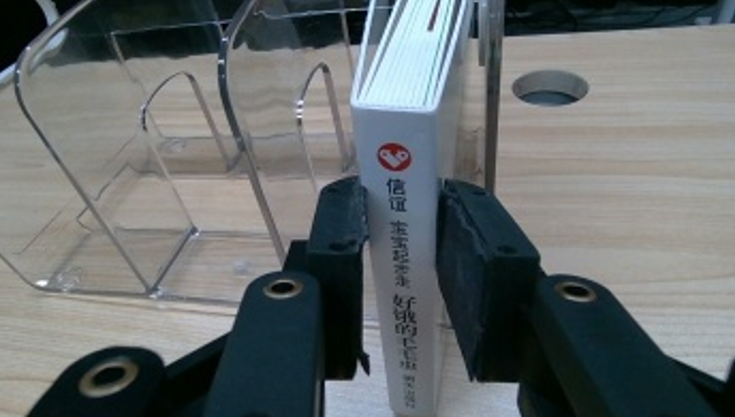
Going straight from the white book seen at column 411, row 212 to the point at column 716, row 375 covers 148 millimeters.
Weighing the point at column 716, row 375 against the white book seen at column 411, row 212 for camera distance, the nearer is the white book seen at column 411, row 212.
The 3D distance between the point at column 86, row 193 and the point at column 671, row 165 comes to 283 millimeters.
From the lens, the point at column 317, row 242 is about 78 millimeters away.
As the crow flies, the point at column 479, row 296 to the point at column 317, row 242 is 28 millimeters.
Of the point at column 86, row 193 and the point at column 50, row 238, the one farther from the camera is the point at column 50, row 238.
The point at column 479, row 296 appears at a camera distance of 77 millimeters.
